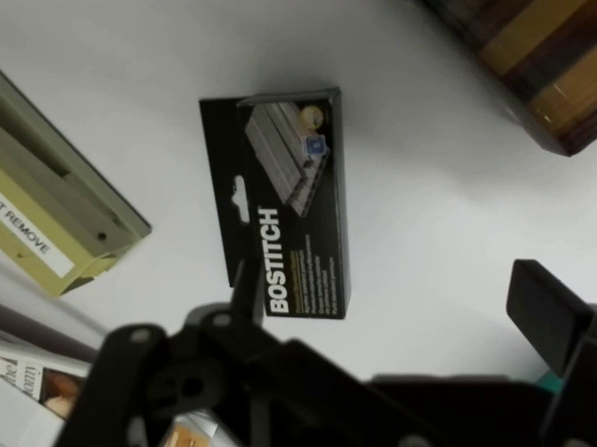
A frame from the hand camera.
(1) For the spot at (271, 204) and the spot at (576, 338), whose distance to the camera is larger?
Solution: spot at (271, 204)
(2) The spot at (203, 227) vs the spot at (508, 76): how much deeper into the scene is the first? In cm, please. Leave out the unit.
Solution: 10.6
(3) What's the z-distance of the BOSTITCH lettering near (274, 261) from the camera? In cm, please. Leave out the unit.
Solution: 22.4
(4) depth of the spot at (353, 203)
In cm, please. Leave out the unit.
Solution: 23.8
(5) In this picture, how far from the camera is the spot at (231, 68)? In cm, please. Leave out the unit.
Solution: 22.6
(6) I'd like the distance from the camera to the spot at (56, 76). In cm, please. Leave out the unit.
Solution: 25.2
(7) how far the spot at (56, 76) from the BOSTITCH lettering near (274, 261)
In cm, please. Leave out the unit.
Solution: 16.0
